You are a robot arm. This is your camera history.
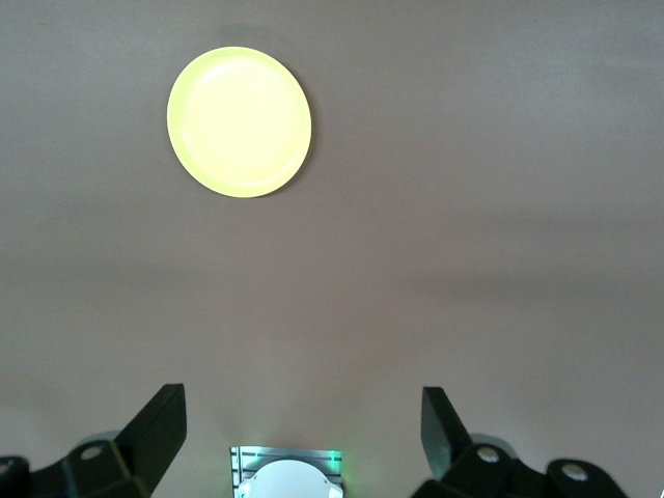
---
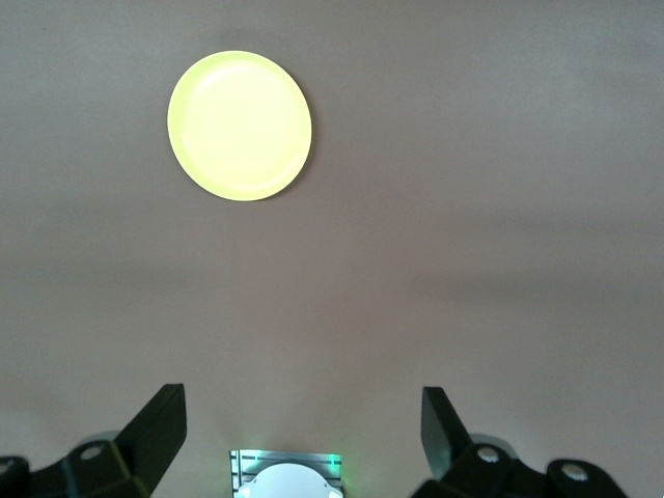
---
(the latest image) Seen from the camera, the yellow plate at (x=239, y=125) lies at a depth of 0.525 metres.
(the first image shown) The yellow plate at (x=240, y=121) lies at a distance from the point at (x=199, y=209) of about 0.136 metres.
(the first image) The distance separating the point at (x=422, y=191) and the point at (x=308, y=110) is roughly 0.186 metres.
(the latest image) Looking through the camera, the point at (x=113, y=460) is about 0.104 metres away.
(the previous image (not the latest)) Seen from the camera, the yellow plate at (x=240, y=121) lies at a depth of 0.524 metres.
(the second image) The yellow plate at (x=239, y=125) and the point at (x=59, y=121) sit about 0.244 metres from each other.
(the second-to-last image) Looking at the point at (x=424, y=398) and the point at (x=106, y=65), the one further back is the point at (x=106, y=65).
